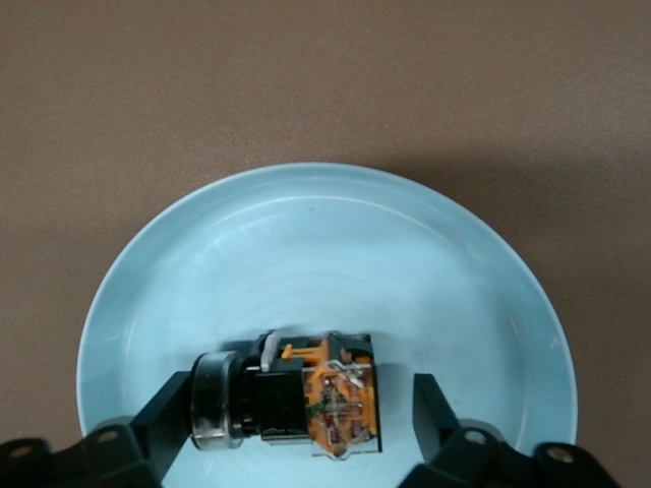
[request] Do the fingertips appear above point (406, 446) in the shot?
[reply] yep
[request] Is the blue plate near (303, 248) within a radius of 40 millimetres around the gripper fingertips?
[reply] nope
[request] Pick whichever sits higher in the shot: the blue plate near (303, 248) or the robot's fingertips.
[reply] the blue plate near (303, 248)
